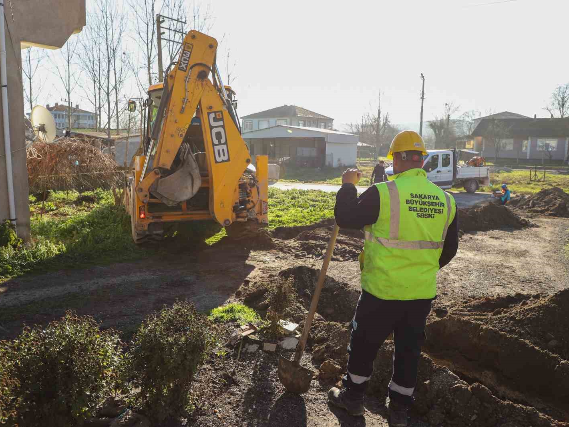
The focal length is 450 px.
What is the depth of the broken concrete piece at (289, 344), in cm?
468.4
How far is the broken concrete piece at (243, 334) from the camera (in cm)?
481.6
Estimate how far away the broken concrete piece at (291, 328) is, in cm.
489.1
